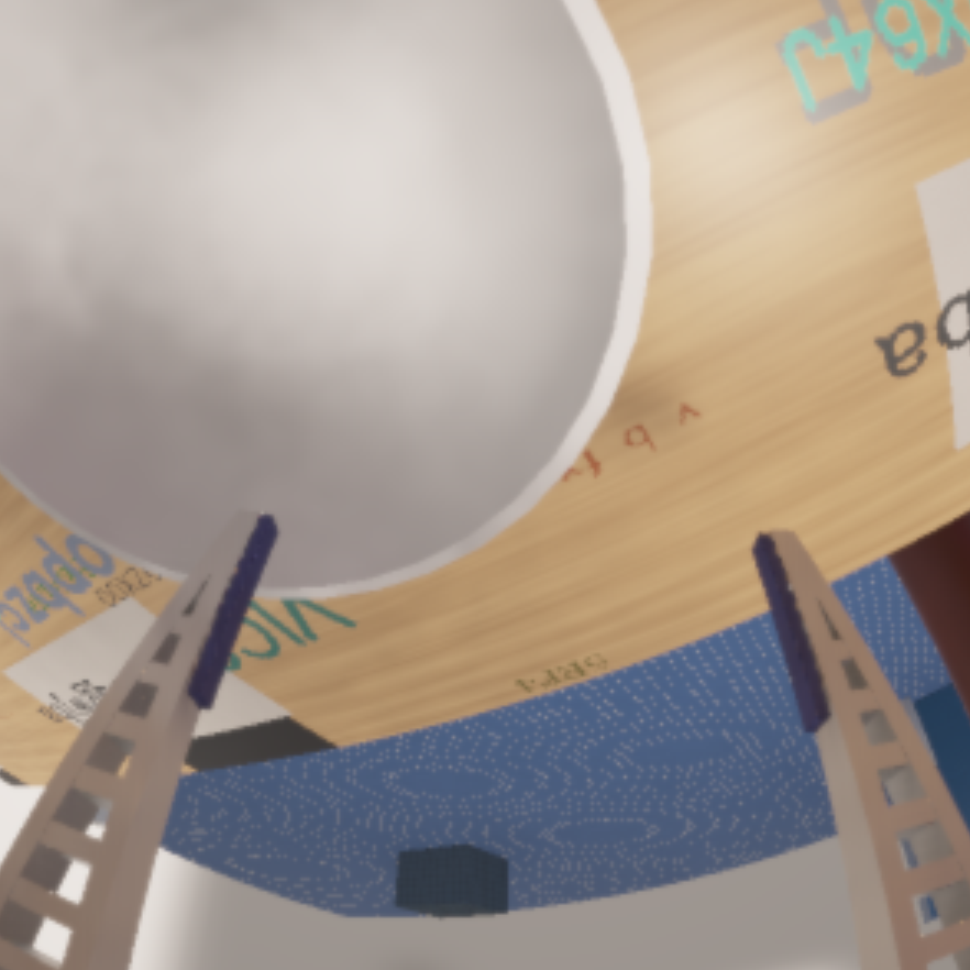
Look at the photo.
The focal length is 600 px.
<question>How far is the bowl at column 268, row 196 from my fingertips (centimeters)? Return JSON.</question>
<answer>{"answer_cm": 6.9}</answer>
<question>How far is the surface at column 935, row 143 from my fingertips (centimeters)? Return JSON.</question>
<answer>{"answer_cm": 10.6}</answer>
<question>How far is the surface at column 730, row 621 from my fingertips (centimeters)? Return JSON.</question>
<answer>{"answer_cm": 9.8}</answer>
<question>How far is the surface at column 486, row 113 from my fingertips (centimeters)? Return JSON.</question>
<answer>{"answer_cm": 6.4}</answer>
